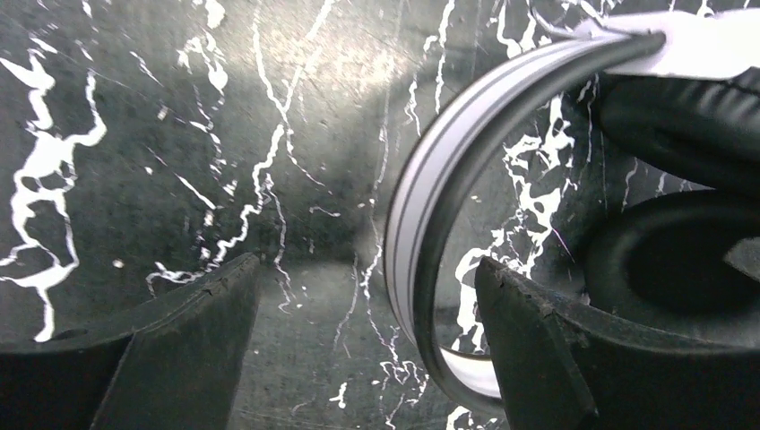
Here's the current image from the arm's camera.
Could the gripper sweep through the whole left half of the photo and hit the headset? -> no
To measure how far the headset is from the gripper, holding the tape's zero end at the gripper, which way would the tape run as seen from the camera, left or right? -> right
